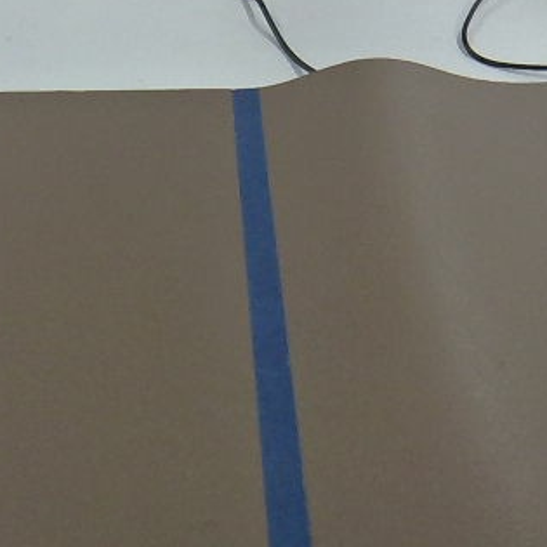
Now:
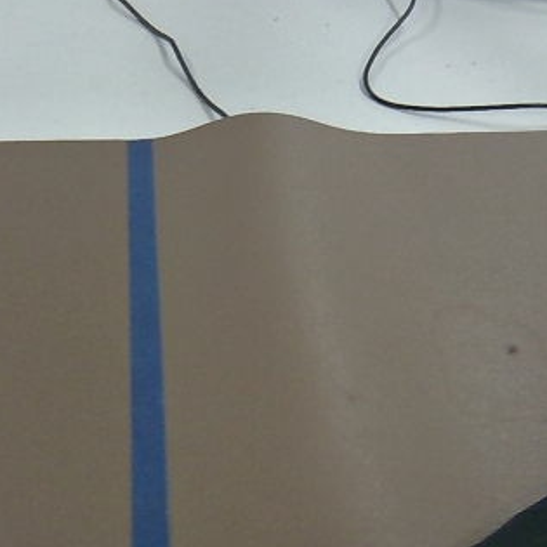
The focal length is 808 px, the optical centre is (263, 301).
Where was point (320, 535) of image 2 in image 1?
[473, 515]
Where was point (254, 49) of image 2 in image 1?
[344, 7]
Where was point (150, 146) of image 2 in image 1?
[256, 95]
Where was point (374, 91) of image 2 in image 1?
[474, 49]
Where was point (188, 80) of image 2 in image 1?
[277, 40]
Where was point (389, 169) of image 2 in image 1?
[520, 118]
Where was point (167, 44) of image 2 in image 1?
[254, 3]
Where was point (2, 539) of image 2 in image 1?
[123, 509]
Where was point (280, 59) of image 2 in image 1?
[372, 18]
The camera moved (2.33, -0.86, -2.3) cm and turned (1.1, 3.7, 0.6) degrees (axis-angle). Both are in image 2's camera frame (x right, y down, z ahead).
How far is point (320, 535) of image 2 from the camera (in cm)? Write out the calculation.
Same point in image 1: (473, 515)
Lens distortion: small
Without the rotation = (473, 515) rotated by (-1.1, -3.7, -0.6) degrees = (421, 527)
Shift in x = 421 - 320 = 101 px
Pixels from centre = 421 - 263 = 158 px
Depth = (focal length * move right - pixels from centre * move ahead) / shift = (808 * 2.33 - 158 * (-2.3)) / 101 = (1882.64 - (-363.4)) / 101 = 2246.04 / 101 = 22.2 cm
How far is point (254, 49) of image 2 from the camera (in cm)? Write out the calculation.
Same point in image 1: (344, 7)
Lens distortion: small
Without the rotation = (344, 7) rotated by (-1.1, -3.7, -0.6) degrees = (288, 25)
Shift in x = 288 - 254 = 34 px
Pixels from centre = 288 - 263 = 25 px
Depth = (focal length * move right - pixels from centre * move ahead) / shift = (808 * 2.33 - 25 * (-2.3)) / 34 = (1882.64 - (-57.5)) / 34 = 1940.14 / 34 = 57.1 cm
